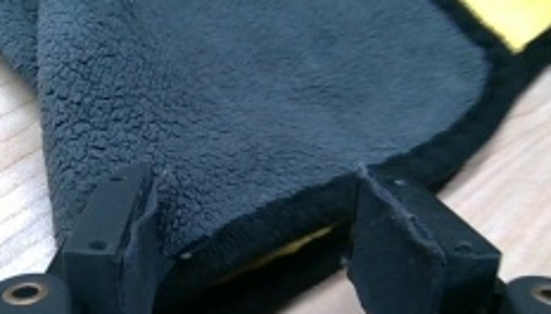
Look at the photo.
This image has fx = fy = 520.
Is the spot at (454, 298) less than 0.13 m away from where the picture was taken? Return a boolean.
true

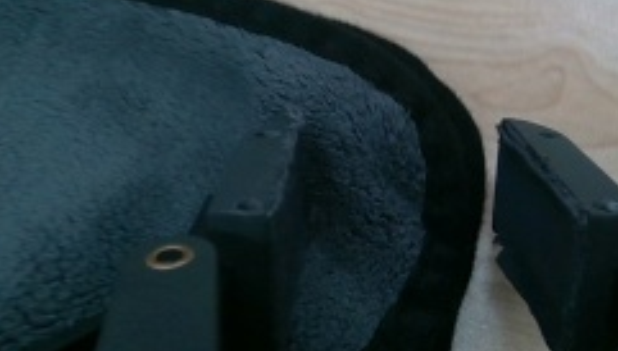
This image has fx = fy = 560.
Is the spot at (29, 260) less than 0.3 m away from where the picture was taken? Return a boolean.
true

